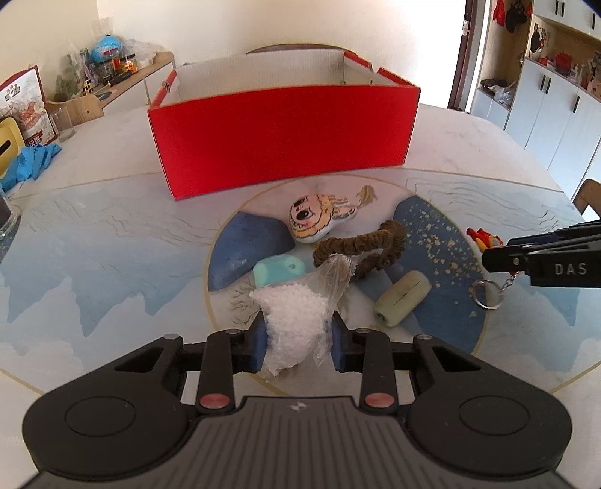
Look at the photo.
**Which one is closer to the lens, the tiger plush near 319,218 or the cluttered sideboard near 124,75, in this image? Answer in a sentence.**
Looking at the tiger plush near 319,218 and the cluttered sideboard near 124,75, the camera sits closer to the tiger plush.

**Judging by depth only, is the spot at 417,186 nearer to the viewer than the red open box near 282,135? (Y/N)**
N

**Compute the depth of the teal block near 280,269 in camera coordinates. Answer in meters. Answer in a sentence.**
The estimated depth of the teal block near 280,269 from the camera is 0.197 m.

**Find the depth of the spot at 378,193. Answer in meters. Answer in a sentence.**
From the lens, the spot at 378,193 is about 0.290 m away.

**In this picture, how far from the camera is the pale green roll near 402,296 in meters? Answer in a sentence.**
The distance from the camera to the pale green roll near 402,296 is 0.189 m.

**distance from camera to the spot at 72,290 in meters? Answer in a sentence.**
As far as I can tell, the spot at 72,290 is 0.206 m from the camera.

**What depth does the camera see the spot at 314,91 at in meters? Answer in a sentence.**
From the lens, the spot at 314,91 is about 0.227 m away.

